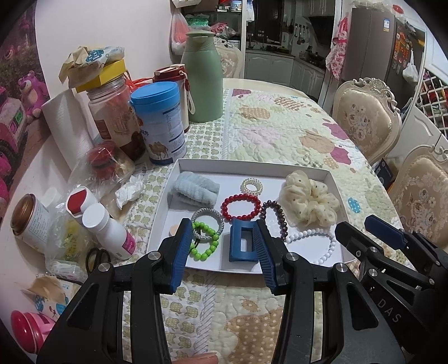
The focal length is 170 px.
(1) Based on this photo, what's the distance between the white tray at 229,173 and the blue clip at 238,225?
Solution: 138 millimeters
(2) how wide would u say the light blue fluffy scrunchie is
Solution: 54 millimeters
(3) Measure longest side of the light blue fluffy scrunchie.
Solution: 78 millimeters
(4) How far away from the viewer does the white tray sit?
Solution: 364 millimeters
